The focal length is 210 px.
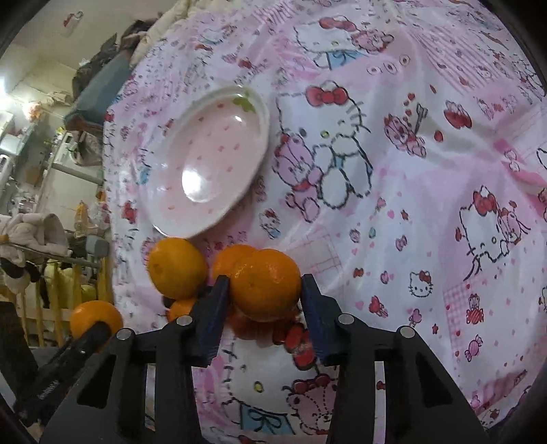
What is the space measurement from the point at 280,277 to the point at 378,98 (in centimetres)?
17.1

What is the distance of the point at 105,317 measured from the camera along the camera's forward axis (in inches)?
5.49

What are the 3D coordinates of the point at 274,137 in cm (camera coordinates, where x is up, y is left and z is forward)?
(8.4, -0.8, 18.5)

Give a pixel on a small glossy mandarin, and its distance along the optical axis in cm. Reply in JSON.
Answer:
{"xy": [265, 285], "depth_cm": 10.3}

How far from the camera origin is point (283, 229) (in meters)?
0.17

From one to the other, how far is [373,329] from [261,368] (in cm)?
10.1

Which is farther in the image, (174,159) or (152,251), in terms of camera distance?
(174,159)

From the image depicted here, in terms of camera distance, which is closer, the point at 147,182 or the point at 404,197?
the point at 404,197

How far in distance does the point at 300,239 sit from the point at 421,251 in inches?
3.53

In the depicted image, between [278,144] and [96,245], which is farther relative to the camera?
[96,245]

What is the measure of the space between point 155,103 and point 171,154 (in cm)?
21.2

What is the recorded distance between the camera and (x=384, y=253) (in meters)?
0.12

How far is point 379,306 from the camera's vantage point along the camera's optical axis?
10.7 cm

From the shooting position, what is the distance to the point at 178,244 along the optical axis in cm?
18.4

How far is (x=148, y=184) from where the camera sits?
284 millimetres

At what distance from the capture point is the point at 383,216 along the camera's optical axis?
0.12m

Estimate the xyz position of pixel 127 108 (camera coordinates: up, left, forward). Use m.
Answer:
(0.299, 0.345, 0.384)

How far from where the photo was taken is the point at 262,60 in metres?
0.24
